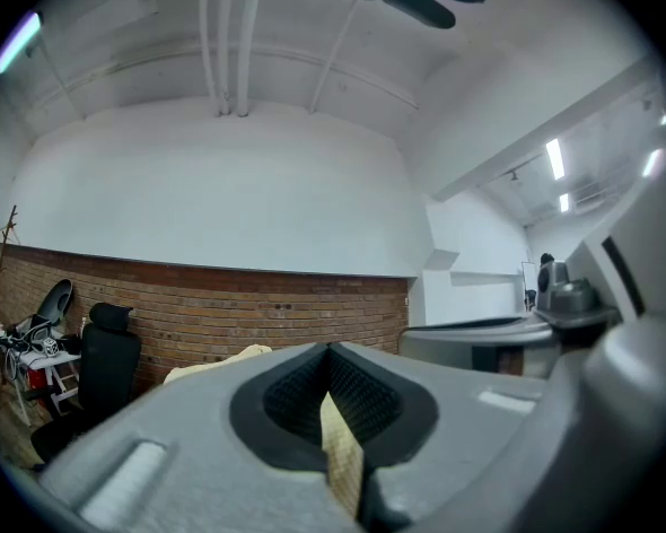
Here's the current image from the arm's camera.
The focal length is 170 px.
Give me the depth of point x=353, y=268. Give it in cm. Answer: 122.0
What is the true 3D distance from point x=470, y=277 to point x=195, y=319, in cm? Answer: 289.0
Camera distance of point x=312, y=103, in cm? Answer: 127.8
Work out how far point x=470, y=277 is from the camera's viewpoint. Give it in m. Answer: 1.918
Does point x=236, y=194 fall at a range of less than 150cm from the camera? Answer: yes
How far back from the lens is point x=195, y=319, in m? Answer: 0.892
